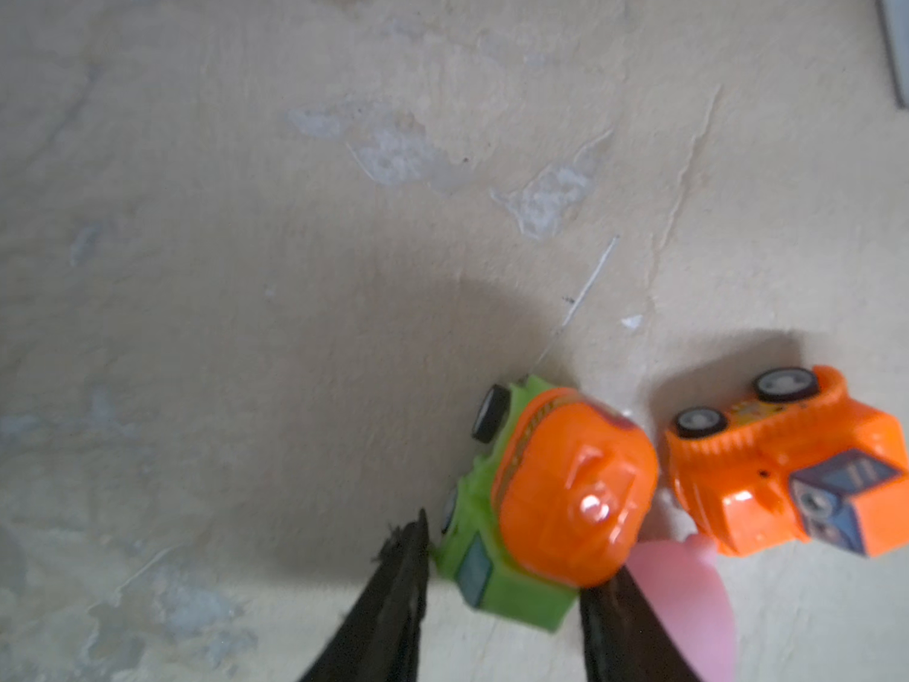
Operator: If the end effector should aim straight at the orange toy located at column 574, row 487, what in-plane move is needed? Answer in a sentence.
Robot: In the wrist camera view, aligning the jaws with the orange toy located at column 574, row 487 takes a move of 0.012 metres to the right and 0.034 metres up.
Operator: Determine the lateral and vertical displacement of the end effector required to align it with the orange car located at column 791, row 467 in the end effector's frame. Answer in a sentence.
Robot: In the wrist camera view, aligning the jaws with the orange car located at column 791, row 467 takes a move of 0.059 metres to the right and 0.026 metres up.
